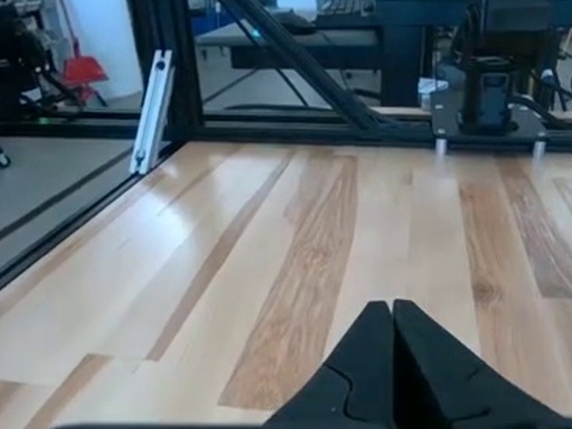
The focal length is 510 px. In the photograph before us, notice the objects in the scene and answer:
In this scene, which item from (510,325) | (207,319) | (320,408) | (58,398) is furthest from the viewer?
(207,319)

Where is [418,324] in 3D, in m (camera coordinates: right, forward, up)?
(0.024, 0.087, -0.020)

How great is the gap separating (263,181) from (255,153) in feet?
0.296

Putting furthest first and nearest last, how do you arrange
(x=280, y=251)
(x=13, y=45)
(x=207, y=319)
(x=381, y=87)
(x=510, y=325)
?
(x=381, y=87)
(x=13, y=45)
(x=280, y=251)
(x=207, y=319)
(x=510, y=325)

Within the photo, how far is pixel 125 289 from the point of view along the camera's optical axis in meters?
0.355

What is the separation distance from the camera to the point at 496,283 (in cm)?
32.9

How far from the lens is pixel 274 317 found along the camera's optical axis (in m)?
0.314

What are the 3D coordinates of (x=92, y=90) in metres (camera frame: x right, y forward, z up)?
(-1.455, 4.003, 0.931)

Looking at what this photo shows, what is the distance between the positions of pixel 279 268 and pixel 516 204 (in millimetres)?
228

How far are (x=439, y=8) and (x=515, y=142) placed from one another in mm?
479

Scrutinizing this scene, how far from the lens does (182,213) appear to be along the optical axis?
18.18 inches

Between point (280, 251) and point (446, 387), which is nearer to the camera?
point (446, 387)

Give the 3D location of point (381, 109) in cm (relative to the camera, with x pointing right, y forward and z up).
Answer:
(13.6, 70.8, 14.8)

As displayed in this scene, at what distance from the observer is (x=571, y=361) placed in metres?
0.257

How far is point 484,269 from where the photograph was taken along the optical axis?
0.344 metres

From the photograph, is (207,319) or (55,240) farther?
(55,240)

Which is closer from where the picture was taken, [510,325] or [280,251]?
[510,325]

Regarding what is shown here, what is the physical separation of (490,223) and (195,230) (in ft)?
0.809

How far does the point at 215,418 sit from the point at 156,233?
0.214 m

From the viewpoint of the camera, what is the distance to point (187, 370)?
10.89 inches

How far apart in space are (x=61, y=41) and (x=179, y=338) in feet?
14.061

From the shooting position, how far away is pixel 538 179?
0.481 m

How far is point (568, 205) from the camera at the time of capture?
42.5 centimetres
